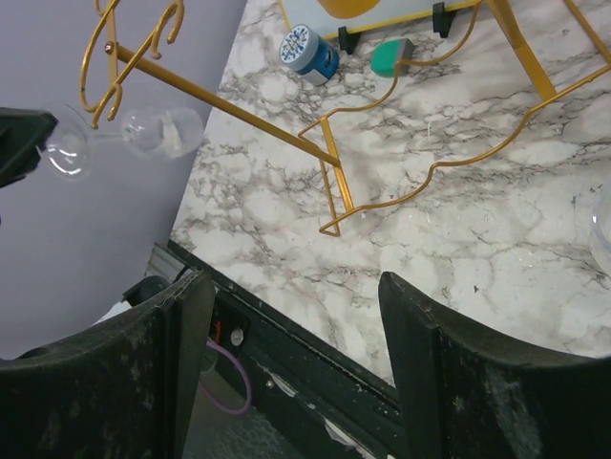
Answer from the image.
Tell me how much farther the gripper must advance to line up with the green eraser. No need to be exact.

~419 mm.

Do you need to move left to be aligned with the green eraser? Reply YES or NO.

NO.

